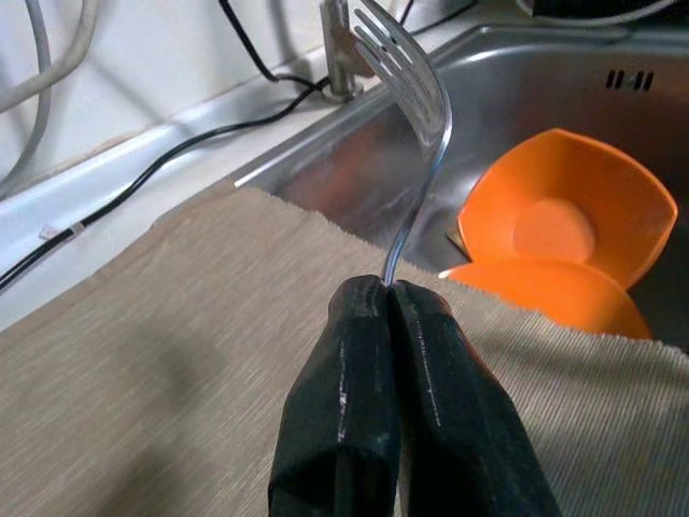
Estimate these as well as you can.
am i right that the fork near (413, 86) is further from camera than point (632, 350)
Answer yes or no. no
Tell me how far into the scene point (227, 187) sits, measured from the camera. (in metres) 0.349
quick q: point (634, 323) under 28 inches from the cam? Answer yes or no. yes
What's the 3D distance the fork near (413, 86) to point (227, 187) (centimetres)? 25.9
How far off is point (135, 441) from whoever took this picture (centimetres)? 19.7
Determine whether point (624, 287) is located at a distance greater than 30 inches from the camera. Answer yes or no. no
